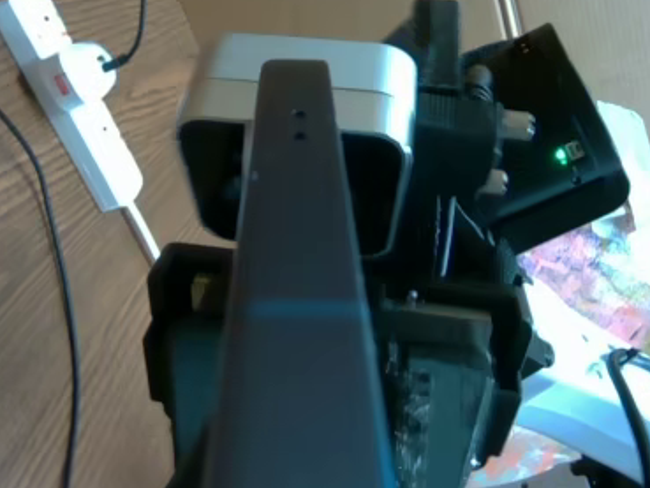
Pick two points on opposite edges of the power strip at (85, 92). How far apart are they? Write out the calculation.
Real span ≈ 6.8 cm
Endpoints: (48, 115), (115, 76)
Apparent span = √((115 - 48)² + (115 - 76)²) = 78 px
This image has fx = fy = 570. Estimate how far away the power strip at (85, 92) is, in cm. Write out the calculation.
Distance = focal length · real span / apparent span = 570 · 6.8 / 78 = 49.7 cm
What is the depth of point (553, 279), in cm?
95.9
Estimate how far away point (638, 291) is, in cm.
93.9
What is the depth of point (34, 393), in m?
0.421
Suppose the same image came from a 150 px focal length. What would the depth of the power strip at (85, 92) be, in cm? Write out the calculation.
Distance = focal length · real span / apparent span = 150 · 6.8 / 78 = 13.1 cm
